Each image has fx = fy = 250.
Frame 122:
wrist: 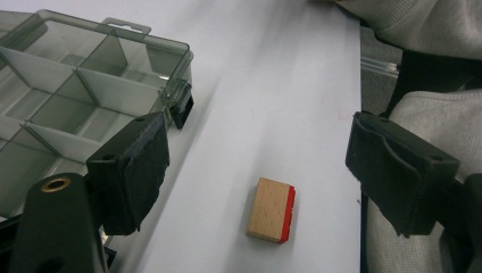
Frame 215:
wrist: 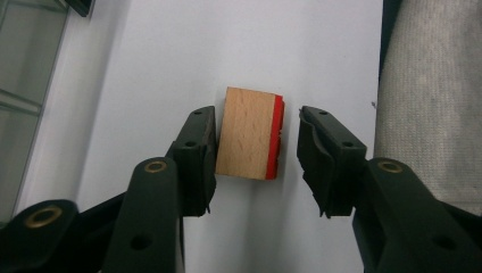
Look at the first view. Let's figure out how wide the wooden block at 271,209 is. Edge to edge, the wooden block at 271,209 spans 2.5 centimetres.
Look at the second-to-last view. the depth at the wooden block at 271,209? The distance from the camera to the wooden block at 271,209 is 15.3 centimetres.
